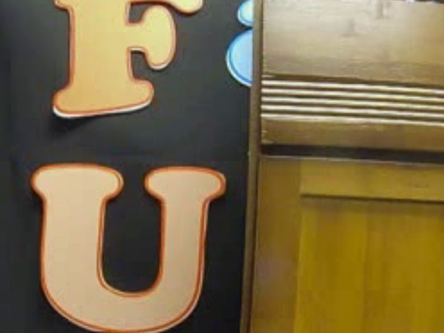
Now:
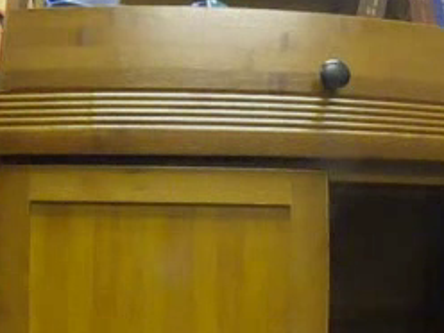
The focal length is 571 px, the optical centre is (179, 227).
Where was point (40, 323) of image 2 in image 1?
[305, 323]
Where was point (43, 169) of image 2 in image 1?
[316, 159]
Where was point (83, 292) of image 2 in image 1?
[354, 290]
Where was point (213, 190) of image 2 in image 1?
out of view
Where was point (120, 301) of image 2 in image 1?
[391, 300]
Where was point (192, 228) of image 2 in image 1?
out of view
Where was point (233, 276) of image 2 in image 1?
out of view
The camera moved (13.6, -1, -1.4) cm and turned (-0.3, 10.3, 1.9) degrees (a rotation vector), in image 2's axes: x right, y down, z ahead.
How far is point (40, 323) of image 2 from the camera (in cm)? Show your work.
Match in image 1: (305, 323)
Lens distortion: too large to triangulate
Depth by eye ≈ 45.1 cm
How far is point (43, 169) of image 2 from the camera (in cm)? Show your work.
Match in image 1: (316, 159)
Lens distortion: too large to triangulate
Depth by eye ≈ 45.6 cm
